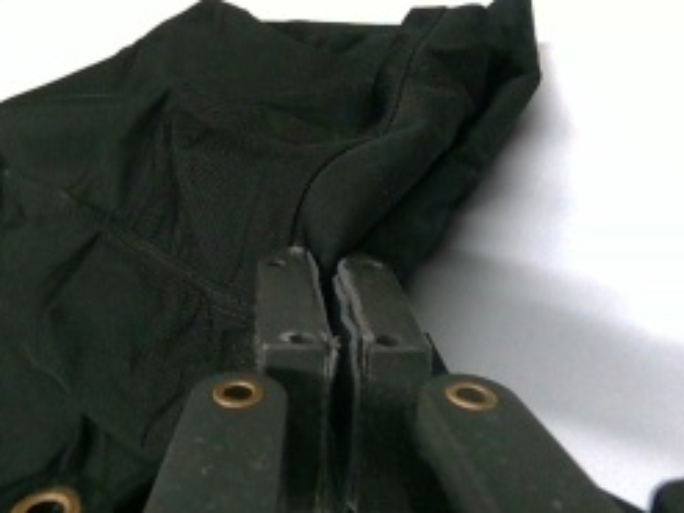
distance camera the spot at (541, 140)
16.0 centimeters
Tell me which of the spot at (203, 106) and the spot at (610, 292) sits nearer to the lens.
The spot at (610, 292)
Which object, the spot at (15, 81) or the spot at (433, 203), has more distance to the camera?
The spot at (15, 81)
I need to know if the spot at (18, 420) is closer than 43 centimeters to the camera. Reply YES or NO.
YES
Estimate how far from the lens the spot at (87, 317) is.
19.2 centimeters
